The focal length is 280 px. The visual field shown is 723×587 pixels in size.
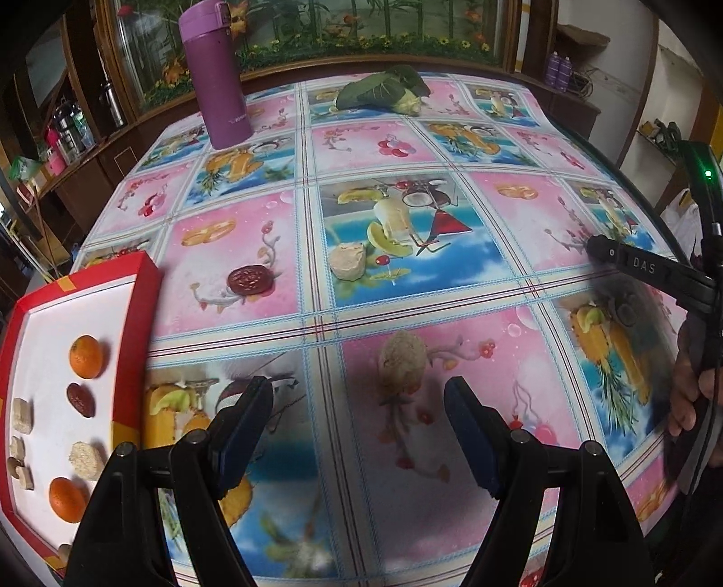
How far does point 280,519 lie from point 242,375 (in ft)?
0.270

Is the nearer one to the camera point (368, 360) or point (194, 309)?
point (368, 360)

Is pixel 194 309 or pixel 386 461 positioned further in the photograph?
pixel 194 309

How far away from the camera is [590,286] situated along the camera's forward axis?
167mm

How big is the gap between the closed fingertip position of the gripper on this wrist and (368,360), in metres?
0.019

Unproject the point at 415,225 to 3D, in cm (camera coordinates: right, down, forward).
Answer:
(4.3, -6.1, 20.2)

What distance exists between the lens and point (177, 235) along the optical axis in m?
0.214

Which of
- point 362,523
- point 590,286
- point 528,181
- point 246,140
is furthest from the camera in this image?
point 246,140

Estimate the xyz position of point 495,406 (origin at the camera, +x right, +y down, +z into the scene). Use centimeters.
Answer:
(7.3, 5.4, 13.0)

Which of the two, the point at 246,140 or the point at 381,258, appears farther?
the point at 246,140

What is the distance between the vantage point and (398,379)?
0.129 m

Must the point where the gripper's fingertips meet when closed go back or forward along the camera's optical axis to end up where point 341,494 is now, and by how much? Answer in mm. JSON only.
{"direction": "back", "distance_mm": 20}

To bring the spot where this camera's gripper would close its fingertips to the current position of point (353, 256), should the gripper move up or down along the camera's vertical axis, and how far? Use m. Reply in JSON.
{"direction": "up", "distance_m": 0.065}

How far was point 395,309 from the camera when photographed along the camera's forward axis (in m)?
0.164

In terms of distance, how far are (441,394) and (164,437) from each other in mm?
163

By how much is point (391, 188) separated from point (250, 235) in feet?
0.411

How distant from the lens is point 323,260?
0.186m

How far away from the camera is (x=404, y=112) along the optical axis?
327mm

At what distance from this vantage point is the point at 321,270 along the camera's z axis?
0.182m

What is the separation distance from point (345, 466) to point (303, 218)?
6.97 inches

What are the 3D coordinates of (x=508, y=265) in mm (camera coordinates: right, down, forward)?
(108, -29, 179)

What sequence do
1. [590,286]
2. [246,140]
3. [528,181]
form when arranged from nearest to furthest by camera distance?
[590,286] < [528,181] < [246,140]

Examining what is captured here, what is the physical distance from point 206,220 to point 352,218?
0.136 meters

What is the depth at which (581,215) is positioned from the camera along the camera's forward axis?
21.6cm

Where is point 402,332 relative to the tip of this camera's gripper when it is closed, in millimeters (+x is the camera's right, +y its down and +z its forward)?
(22, -22, 7)

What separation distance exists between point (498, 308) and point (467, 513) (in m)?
0.122

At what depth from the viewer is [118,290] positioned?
0.569 ft
